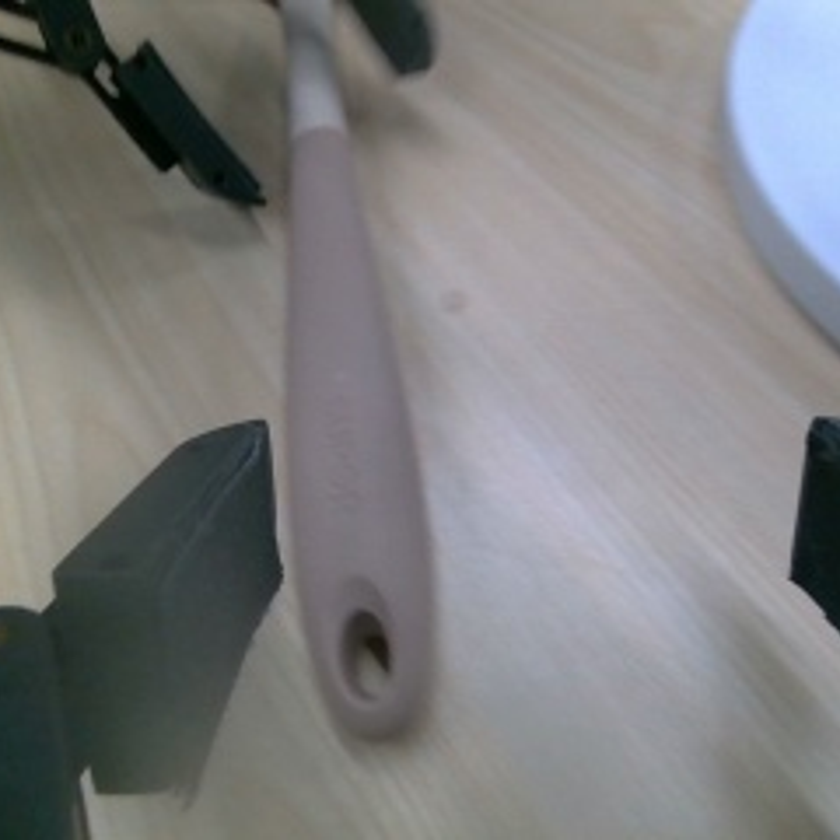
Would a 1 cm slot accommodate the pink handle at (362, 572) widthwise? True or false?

False.

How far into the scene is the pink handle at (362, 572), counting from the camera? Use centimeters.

11.8 cm.

